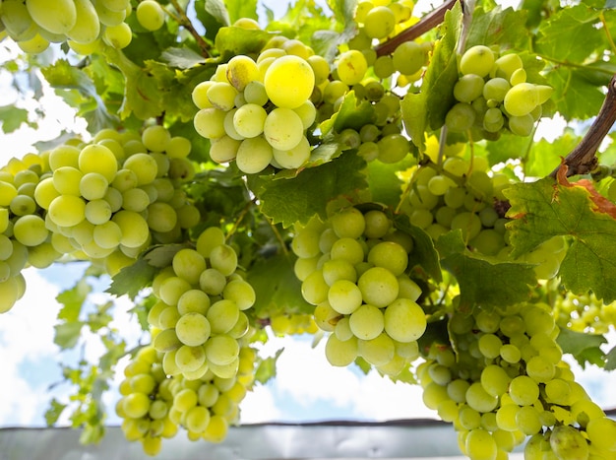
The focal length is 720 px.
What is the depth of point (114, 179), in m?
0.415
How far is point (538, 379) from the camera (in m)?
0.378
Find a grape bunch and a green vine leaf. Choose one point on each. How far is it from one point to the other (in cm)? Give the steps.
Grape bunch: at (360, 288), depth ≈ 36.4 cm
Green vine leaf: at (310, 190), depth ≈ 38.9 cm
Offset across the image ≈ 5.7 cm
Depth offset = 38.9 - 36.4 = 2.5 cm
Total distance = √(offset across the image² + depth offset²) = √(5.7² + 2.5²) = 6.2 cm
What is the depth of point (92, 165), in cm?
40.2
